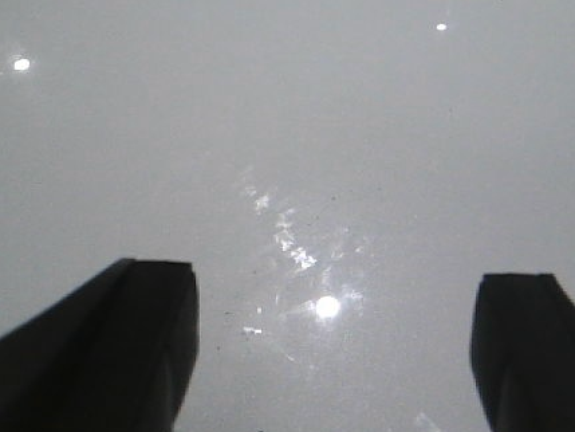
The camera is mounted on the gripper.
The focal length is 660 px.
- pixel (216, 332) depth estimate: 38 centimeters
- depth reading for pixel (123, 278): 11 centimeters
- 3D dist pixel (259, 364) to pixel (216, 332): 3 centimeters
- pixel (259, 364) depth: 36 centimeters
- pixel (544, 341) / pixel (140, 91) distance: 46 centimeters
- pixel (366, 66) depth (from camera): 50 centimeters
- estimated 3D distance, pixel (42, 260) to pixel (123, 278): 34 centimeters
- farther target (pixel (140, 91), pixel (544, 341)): pixel (140, 91)
